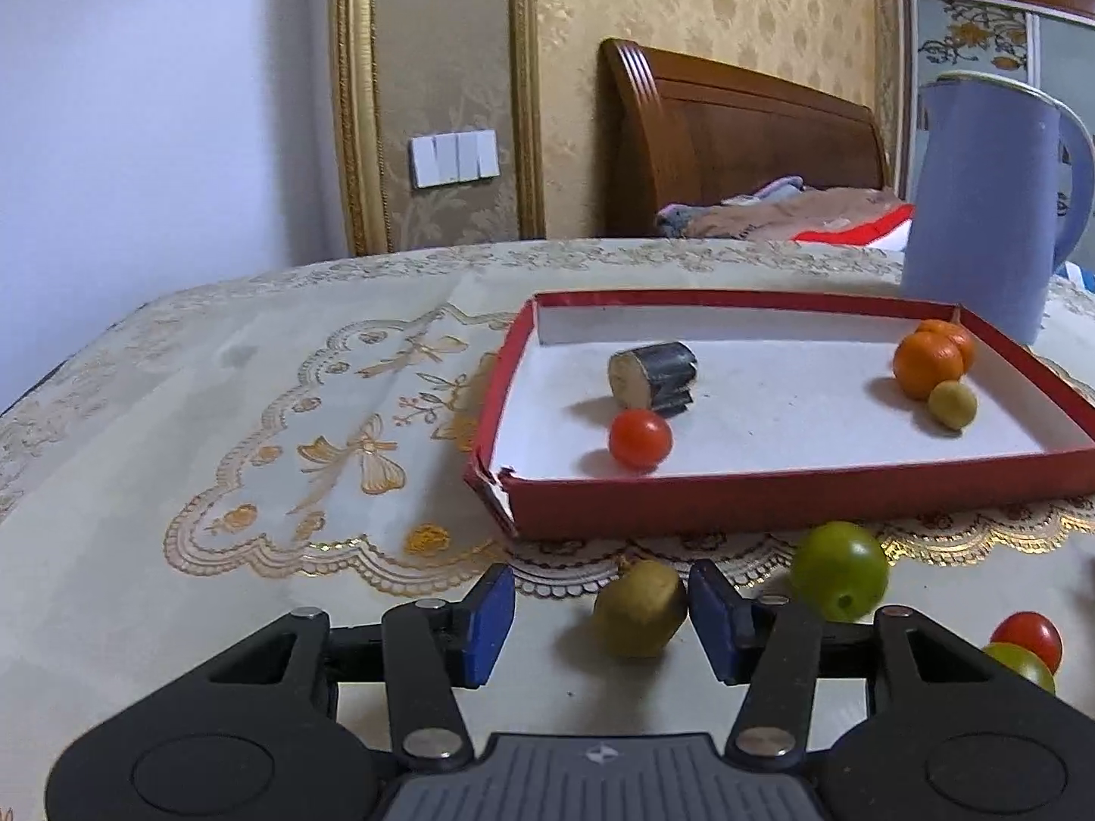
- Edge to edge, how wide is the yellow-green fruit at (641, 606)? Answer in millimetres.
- 24 millimetres
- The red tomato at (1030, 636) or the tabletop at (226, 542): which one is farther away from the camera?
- The tabletop
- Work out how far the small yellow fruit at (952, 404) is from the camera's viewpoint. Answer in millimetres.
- 265 millimetres
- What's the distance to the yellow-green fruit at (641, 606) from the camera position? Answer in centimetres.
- 14.7 centimetres
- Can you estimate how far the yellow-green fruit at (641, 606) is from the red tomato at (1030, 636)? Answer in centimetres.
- 13.0 centimetres
